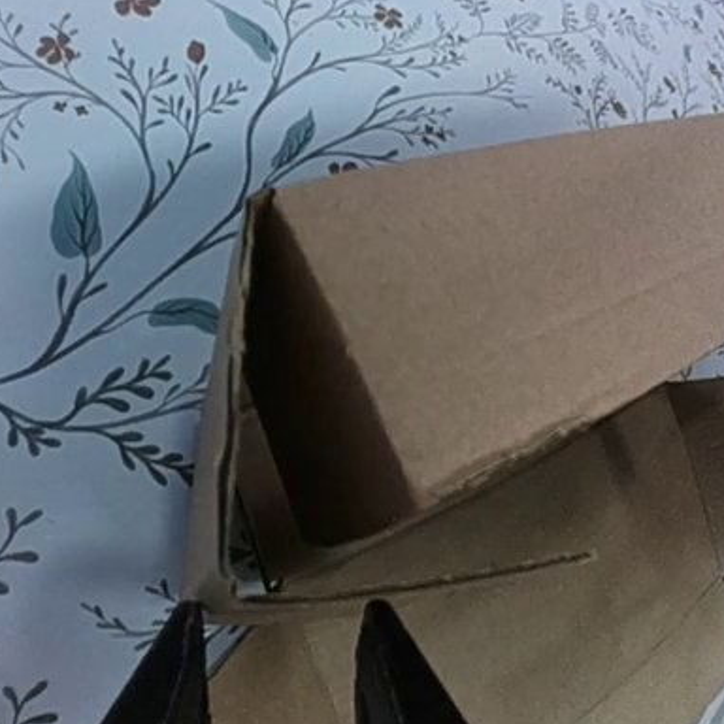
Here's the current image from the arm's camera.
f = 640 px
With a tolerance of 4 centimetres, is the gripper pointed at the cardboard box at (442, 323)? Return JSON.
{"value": false}
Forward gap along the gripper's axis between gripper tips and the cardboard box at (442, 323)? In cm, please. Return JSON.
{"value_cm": 1.8}
